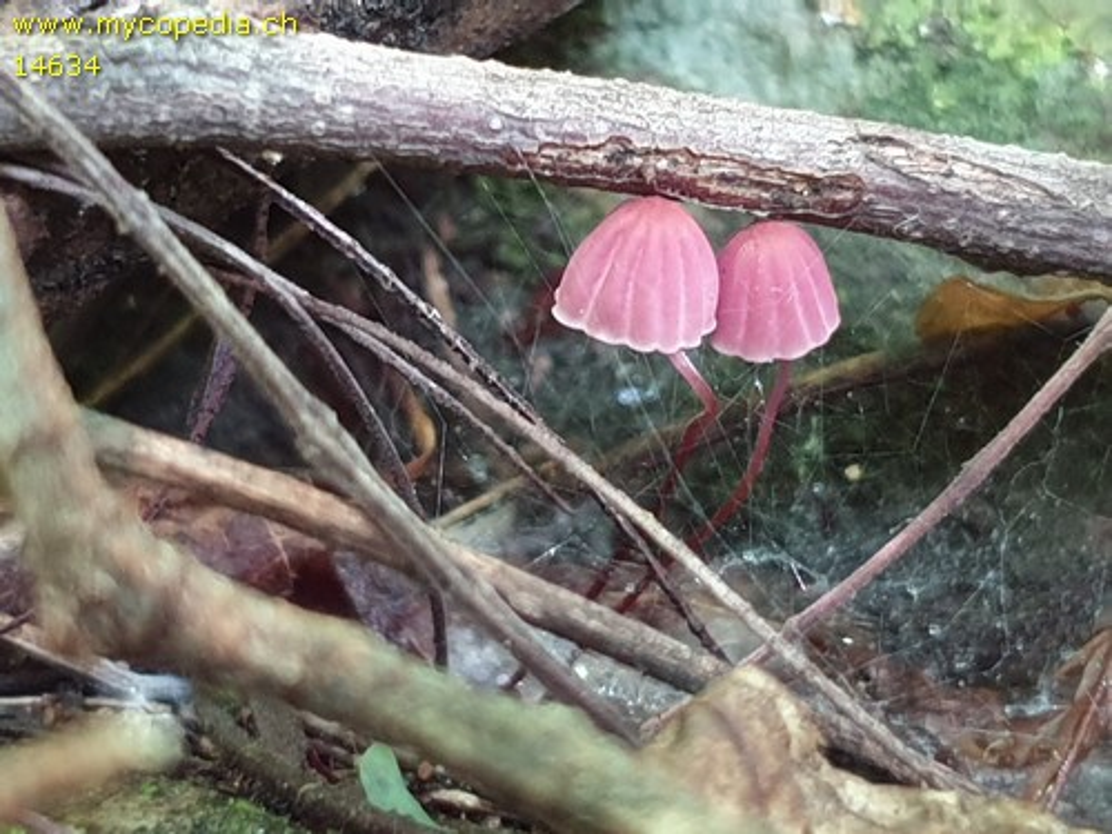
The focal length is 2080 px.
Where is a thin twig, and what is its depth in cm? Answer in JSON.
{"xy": [385, 281], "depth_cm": 19.9}
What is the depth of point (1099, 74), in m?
0.26
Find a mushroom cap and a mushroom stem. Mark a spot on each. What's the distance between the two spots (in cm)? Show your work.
Mushroom cap: at (641, 279), depth: about 20.3 cm
Mushroom stem: at (752, 459), depth: about 22.9 cm
Offset in the image plane: about 2.2 cm
Depth offset = 22.9 - 20.3 = 2.6 cm
Distance = sqrt(offset in the image plane^2 + depth offset^2) = sqrt(2.2^2 + 2.6^2) = 3.4 cm
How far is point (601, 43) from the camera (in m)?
0.27
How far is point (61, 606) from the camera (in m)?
0.13
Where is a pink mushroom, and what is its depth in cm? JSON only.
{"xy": [770, 321], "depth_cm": 20.7}
